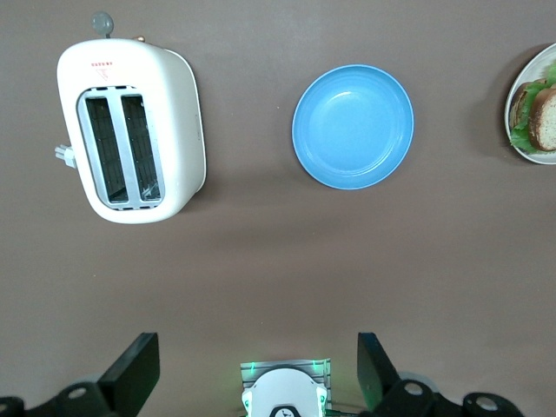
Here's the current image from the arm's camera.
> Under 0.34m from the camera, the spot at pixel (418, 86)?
No
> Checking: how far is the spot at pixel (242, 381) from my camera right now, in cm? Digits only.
74.0
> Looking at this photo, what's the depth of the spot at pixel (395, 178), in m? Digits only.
0.598
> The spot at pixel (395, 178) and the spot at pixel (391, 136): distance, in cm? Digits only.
7.7
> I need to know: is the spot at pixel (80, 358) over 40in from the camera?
No
